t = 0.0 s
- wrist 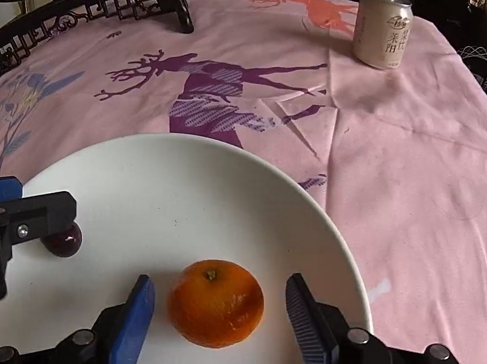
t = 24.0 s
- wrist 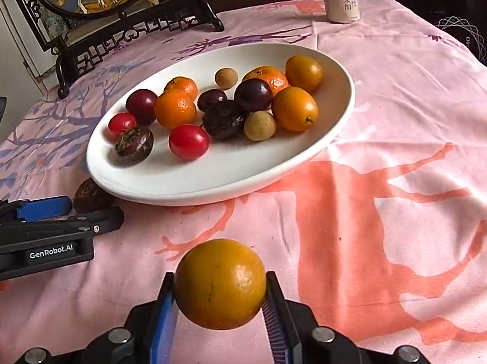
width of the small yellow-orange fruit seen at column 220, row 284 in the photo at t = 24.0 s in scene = 3.5 centimetres
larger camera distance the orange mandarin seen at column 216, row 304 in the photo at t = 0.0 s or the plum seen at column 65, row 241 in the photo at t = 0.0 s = The plum
